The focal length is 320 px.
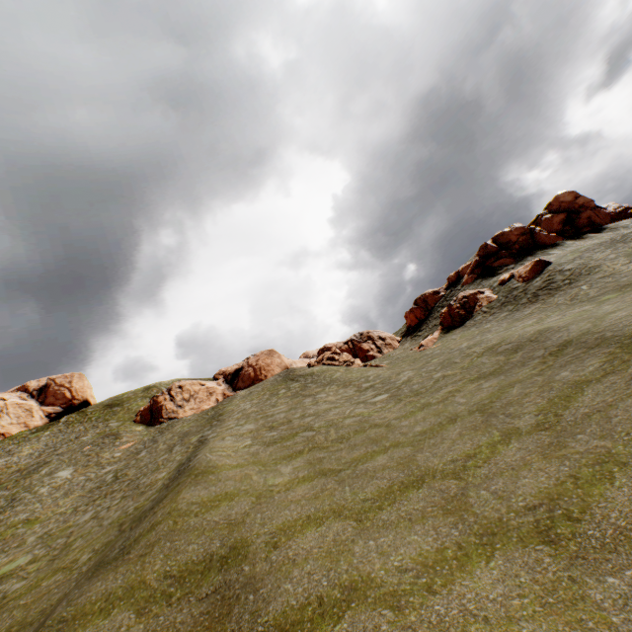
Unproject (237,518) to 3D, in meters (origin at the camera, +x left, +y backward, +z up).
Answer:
(2.66, -10.70, -6.87)

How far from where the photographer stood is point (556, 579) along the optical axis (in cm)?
507

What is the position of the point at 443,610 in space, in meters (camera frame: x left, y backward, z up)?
(-2.10, -5.20, -4.85)

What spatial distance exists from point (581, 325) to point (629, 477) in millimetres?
10964

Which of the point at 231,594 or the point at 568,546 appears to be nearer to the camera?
the point at 568,546

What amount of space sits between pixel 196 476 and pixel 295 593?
9.67 metres

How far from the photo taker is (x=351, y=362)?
119 ft

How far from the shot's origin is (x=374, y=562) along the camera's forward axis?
22.5 feet

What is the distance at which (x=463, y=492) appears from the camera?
26.7 feet

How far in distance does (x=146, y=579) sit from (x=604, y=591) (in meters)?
10.8

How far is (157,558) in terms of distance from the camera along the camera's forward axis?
9781 mm

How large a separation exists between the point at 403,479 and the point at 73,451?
4564 centimetres

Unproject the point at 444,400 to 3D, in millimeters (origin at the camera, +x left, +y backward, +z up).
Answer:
(-6382, -15648, -4181)

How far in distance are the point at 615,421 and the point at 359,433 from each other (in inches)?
387

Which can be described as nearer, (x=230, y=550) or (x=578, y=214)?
(x=230, y=550)

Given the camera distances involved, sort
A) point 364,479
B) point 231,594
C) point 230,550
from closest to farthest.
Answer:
point 231,594 < point 230,550 < point 364,479

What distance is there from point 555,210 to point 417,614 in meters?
53.7

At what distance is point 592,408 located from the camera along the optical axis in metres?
8.93

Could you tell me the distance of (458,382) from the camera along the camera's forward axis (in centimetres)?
1731

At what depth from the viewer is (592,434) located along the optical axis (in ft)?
26.2

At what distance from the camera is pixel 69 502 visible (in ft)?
82.5

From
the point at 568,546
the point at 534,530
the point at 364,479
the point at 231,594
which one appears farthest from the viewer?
the point at 364,479

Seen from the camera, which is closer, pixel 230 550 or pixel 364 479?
pixel 230 550
